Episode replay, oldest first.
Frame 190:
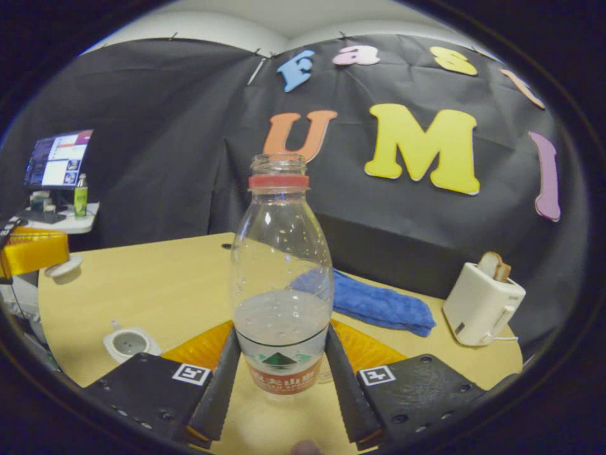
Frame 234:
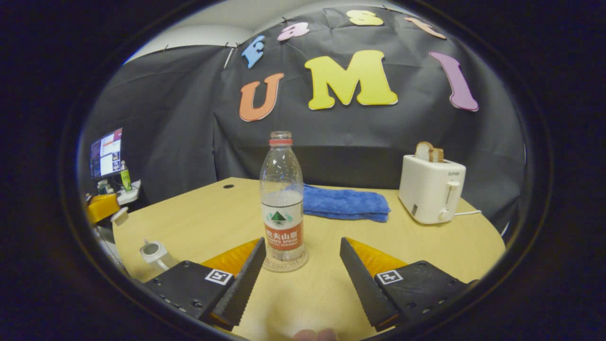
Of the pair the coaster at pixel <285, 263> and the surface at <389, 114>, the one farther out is the surface at <389, 114>.
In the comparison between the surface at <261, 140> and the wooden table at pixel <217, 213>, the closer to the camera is the wooden table at pixel <217, 213>.
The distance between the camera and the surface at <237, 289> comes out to 6.2 centimeters.
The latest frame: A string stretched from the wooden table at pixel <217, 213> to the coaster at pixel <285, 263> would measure 29.7 centimeters.
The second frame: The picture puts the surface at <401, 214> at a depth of 33.8 centimeters.
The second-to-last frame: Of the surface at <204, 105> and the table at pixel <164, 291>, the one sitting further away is the surface at <204, 105>.
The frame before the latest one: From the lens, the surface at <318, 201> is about 73.7 centimeters away.
